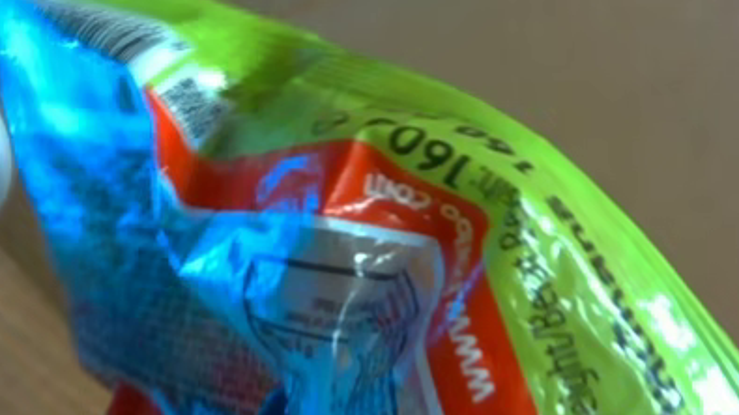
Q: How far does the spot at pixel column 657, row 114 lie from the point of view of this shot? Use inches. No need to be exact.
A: I'd estimate 8 in.
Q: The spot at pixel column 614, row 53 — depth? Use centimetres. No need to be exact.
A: I'd estimate 18 cm.
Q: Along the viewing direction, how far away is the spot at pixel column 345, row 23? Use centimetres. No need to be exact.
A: 18 cm, roughly.
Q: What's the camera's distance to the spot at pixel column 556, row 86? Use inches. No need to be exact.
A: It's about 7 in away.
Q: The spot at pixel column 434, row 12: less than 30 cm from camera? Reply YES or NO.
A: YES.
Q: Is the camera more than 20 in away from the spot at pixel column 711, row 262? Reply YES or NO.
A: NO.
